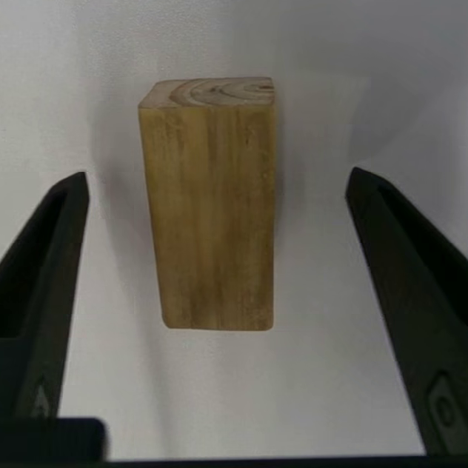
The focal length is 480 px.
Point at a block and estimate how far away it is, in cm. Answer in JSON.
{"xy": [206, 117], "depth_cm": 9.7}
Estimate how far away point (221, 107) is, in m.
0.096
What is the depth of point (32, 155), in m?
0.141
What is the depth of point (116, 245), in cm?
15.1
